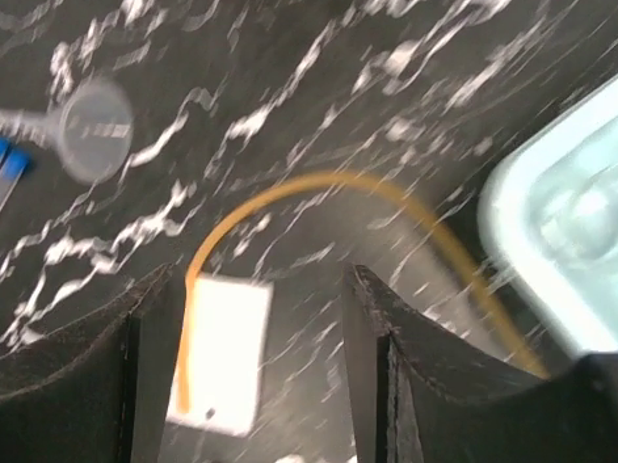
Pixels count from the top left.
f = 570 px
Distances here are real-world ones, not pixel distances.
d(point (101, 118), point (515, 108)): 282 mm
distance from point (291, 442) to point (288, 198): 161 mm
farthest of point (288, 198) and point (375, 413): point (288, 198)
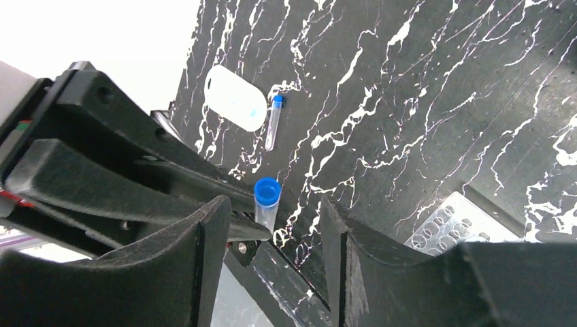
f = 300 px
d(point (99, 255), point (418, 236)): 302 mm
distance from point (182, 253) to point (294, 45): 384 mm
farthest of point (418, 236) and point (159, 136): point (418, 236)
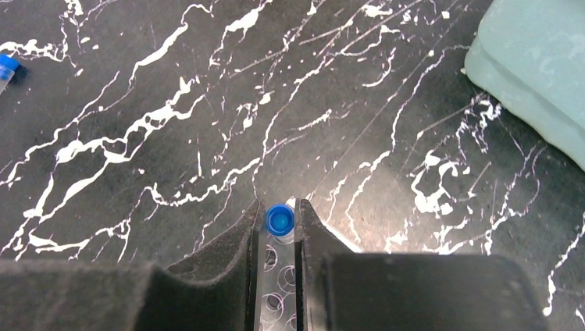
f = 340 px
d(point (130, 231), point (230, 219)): 69 mm
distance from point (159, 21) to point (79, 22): 66 mm
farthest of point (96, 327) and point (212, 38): point (212, 38)
